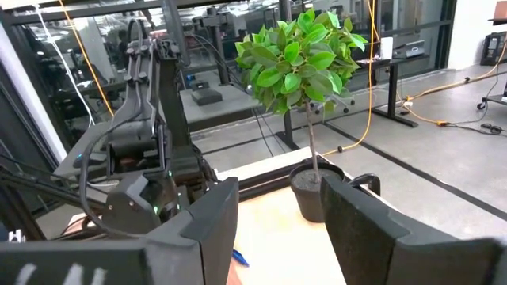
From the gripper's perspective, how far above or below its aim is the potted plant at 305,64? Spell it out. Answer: twenty-nine millimetres up
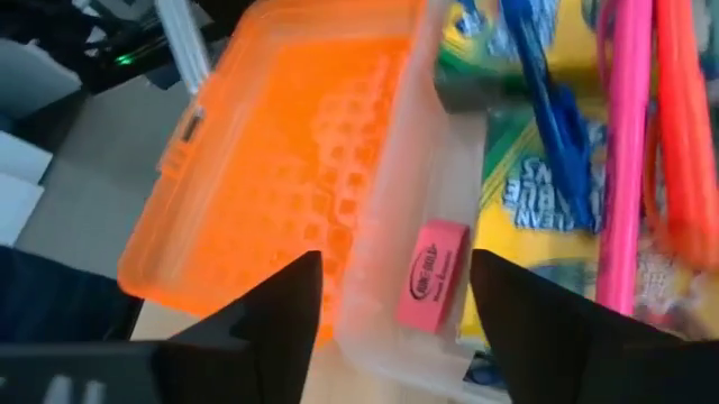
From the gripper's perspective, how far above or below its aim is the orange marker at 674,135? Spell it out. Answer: thirty-six millimetres up
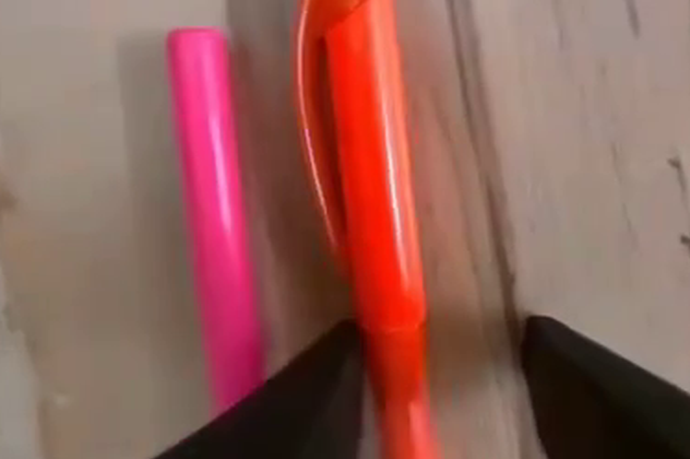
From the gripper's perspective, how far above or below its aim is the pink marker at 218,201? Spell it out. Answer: thirty millimetres up
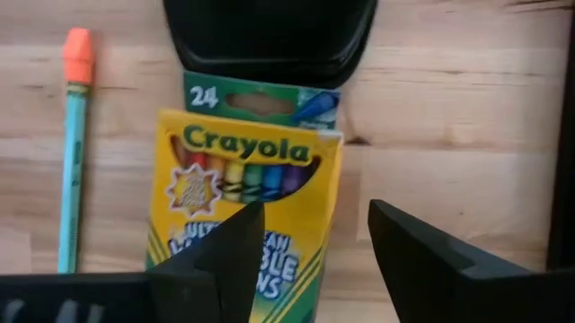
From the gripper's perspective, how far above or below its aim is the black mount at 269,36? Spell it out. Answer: sixty-two millimetres up
